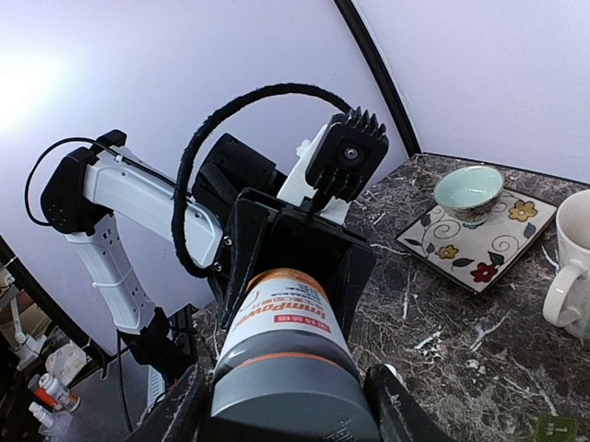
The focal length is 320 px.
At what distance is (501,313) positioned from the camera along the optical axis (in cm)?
31.4

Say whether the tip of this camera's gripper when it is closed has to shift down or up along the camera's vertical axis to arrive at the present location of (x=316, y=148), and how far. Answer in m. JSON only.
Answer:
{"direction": "up", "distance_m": 0.095}

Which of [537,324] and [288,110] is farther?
[288,110]

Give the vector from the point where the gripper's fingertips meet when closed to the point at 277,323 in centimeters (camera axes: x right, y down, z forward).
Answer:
(-0.3, -1.9, 0.6)

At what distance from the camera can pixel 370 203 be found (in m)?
0.697

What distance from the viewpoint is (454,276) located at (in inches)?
15.19

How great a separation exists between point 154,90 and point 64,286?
0.500 meters

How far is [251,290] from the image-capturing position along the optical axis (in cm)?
14.8

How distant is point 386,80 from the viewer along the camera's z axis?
739mm

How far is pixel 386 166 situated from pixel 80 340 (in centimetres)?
92.6

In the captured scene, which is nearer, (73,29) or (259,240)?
(259,240)

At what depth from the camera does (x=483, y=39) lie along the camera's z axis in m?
0.426

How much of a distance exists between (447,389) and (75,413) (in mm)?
791

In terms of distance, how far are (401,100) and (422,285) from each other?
540 mm

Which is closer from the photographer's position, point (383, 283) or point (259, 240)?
point (259, 240)

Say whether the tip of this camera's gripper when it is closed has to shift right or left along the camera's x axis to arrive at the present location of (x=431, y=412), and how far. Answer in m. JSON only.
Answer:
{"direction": "right", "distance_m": 0.154}

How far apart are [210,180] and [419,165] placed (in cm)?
60.4

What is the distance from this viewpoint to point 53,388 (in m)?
0.538

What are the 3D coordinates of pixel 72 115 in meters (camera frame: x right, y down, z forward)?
(-0.453, -0.225, 0.539)

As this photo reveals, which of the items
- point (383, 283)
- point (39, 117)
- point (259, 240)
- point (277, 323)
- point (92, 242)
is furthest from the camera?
point (39, 117)

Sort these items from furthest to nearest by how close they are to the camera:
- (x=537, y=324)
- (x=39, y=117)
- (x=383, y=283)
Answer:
(x=39, y=117) → (x=383, y=283) → (x=537, y=324)

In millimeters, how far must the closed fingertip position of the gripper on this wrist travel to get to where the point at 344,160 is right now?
123

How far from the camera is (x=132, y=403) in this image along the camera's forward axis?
0.505 metres

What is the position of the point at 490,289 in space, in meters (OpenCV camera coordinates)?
(0.271, 0.090, 0.352)

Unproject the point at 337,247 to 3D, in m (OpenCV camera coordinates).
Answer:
(0.034, 0.017, 0.208)

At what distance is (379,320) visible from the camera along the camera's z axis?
0.420 m

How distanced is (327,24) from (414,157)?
406mm
